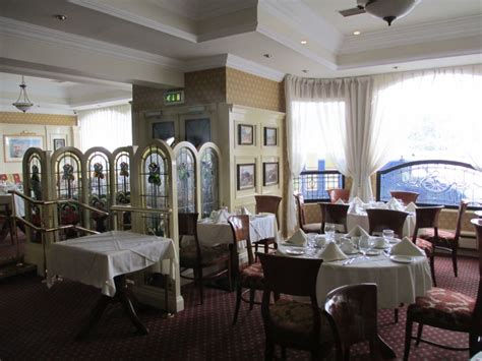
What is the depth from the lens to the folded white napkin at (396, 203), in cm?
575.4
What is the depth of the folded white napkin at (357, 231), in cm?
403.5
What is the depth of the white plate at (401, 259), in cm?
322.7
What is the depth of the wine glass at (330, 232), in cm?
386.7
